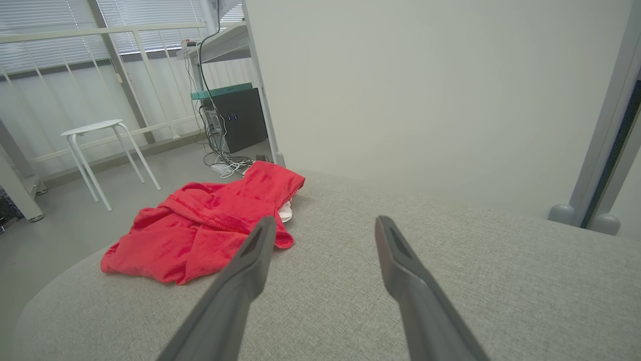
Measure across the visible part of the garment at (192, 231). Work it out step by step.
Physical size ≈ 24.9 cm
Edges: (101, 263), (291, 197)
Size in pixels = sqrt((291 - 101)^2 + (263 - 197)^2) = 201 px
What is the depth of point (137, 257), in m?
0.270
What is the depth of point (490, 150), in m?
0.540
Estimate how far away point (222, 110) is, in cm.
175.5
